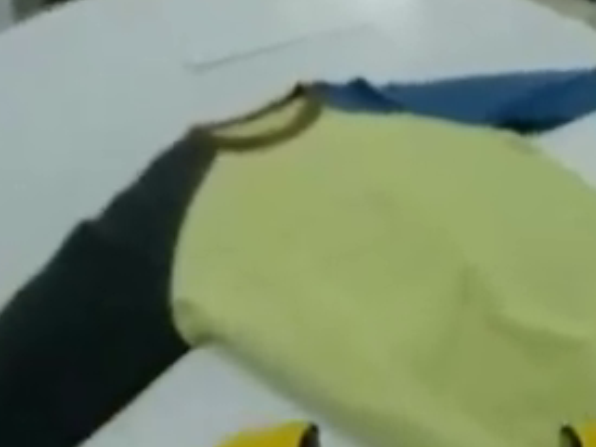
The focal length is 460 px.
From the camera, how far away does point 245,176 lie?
1.208 feet

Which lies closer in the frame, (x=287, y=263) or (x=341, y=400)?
(x=341, y=400)

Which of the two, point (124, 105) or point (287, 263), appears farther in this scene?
point (124, 105)

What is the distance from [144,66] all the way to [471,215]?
45.4 centimetres

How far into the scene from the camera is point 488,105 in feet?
1.471

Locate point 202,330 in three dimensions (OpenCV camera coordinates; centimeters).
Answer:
(-5.8, 6.0, 26.0)

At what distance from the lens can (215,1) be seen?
750mm

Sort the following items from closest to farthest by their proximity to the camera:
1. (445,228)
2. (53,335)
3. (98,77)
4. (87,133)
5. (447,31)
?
1. (53,335)
2. (445,228)
3. (87,133)
4. (98,77)
5. (447,31)

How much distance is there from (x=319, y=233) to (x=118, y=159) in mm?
214

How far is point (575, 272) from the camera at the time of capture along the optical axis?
0.274 m

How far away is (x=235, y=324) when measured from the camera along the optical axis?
0.858ft

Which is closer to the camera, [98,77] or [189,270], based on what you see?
[189,270]

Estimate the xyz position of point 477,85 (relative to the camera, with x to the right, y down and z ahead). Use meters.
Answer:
(0.199, -0.161, 0.482)

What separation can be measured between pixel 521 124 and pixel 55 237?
44.5 cm

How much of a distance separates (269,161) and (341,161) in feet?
0.196

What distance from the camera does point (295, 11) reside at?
26.80 inches

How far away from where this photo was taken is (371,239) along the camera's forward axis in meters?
0.310

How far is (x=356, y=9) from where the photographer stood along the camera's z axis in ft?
2.272

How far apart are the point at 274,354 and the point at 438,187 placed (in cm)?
18.9

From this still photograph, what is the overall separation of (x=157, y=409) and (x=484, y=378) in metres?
0.181

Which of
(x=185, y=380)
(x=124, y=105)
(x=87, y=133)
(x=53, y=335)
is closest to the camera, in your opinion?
(x=185, y=380)

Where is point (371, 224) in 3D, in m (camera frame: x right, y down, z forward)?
(0.052, 0.001, 0.322)

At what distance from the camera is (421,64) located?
530 mm
